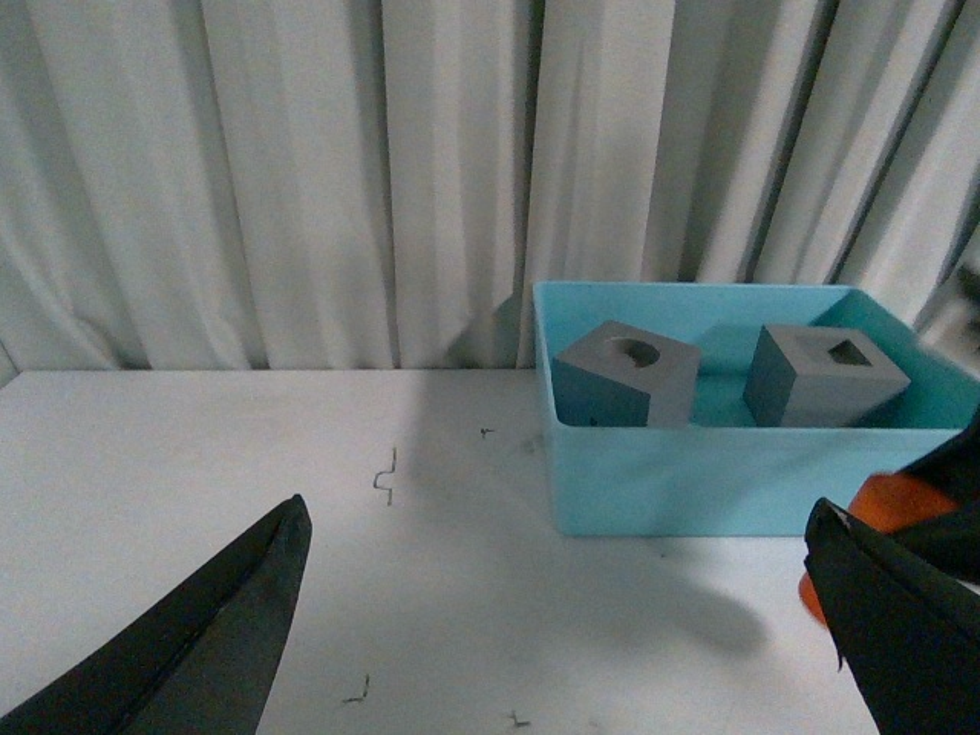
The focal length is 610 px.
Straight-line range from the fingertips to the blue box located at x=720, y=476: 33.9 centimeters.
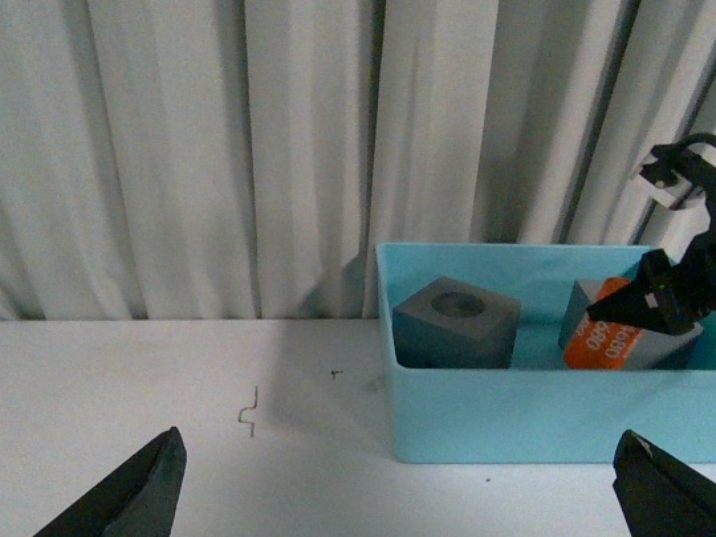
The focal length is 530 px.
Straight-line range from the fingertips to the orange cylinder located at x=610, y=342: 42.0 centimeters.
